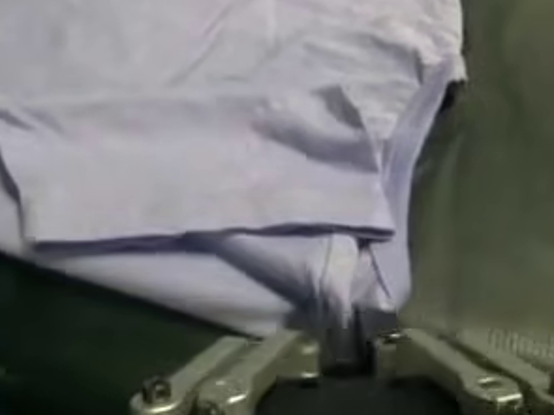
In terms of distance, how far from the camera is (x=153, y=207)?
0.924ft

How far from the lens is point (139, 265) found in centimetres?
27.7

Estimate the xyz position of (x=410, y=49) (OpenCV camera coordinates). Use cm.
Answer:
(7.1, -8.3, 32.0)

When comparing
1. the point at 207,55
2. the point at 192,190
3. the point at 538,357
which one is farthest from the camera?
the point at 207,55

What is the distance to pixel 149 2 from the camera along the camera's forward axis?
371 millimetres

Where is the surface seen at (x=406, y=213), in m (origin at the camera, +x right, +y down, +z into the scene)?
(0.060, 0.002, 0.286)

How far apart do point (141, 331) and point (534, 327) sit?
6.47 inches

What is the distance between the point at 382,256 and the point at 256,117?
0.301 ft

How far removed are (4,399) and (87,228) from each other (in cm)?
7.5

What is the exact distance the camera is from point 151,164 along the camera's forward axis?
0.294 metres

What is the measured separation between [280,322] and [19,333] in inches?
4.23

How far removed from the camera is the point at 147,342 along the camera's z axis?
0.889 ft

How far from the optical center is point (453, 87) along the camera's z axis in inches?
13.06

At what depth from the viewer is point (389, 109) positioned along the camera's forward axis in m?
0.294

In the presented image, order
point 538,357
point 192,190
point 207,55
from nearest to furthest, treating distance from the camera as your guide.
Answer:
point 538,357 < point 192,190 < point 207,55

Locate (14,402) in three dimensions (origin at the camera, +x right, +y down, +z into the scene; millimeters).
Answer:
(-101, 75, 248)

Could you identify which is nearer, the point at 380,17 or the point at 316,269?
the point at 316,269

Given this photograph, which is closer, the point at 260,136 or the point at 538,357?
the point at 538,357

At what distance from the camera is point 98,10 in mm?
369

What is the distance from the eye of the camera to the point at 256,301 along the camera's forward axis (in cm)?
26.1

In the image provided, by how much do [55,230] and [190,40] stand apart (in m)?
0.134

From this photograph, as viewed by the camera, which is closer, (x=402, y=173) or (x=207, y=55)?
(x=402, y=173)

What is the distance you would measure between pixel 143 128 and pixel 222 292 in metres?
0.093
